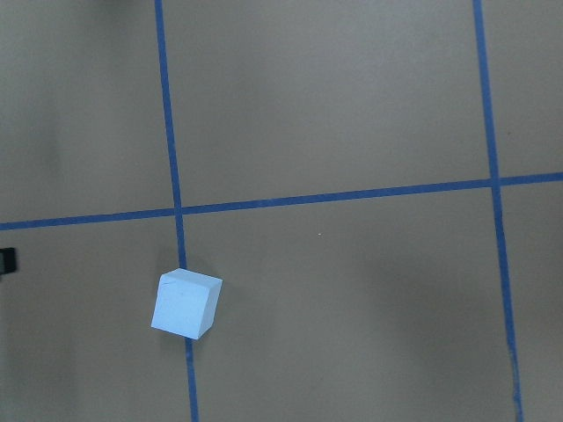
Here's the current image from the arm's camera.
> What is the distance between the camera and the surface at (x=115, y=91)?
0.540 metres.
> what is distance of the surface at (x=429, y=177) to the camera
0.491 metres.
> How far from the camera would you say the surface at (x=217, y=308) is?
0.522 metres.
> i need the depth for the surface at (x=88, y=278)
0.542 metres.
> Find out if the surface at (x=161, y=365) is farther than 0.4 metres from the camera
Yes.
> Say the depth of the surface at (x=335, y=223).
0.505 metres.
